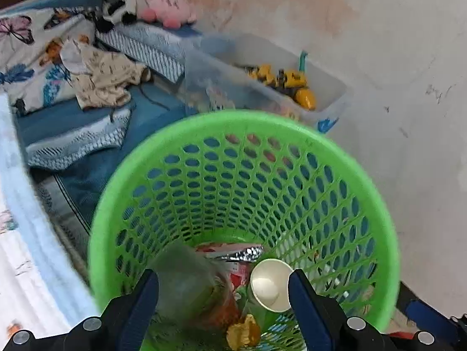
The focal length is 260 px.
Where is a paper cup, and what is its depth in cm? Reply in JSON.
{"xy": [270, 290], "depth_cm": 34.1}
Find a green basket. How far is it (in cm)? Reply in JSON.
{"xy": [243, 125], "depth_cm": 25.5}
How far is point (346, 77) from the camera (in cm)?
63.0
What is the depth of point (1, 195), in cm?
19.1
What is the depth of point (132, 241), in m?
0.231
